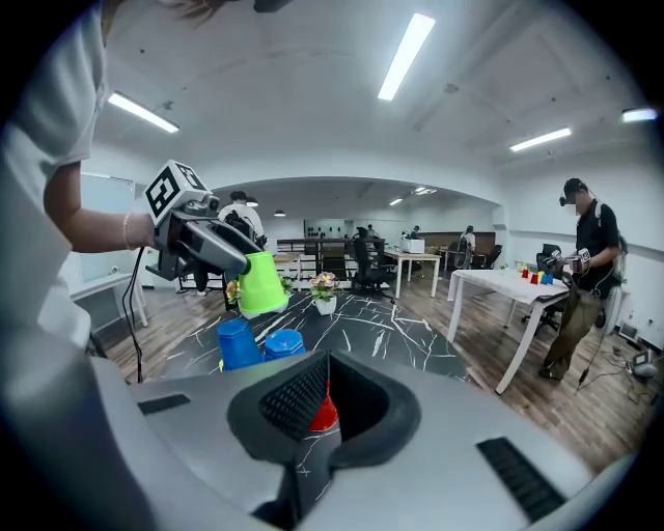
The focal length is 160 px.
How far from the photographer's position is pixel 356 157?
2.331 m

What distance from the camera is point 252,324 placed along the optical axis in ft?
1.611

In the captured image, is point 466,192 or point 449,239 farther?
point 449,239

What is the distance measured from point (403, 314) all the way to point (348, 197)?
482.9cm

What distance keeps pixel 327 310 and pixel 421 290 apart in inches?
112.83

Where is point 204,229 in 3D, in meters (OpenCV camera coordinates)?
(-0.162, -0.055, 0.165)

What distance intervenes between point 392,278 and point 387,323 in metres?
1.969

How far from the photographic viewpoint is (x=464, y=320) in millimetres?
1649

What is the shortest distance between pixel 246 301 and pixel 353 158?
297.9cm

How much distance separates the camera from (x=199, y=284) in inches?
7.17

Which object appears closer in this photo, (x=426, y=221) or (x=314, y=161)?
(x=314, y=161)

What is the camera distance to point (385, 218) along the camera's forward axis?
506.2cm

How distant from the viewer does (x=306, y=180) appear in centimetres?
253.5

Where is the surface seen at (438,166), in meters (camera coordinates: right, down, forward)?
(2.144, -2.140, 2.435)

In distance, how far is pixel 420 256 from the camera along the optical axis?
7.588 ft

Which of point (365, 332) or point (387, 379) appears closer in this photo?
point (387, 379)

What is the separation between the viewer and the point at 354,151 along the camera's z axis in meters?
2.296
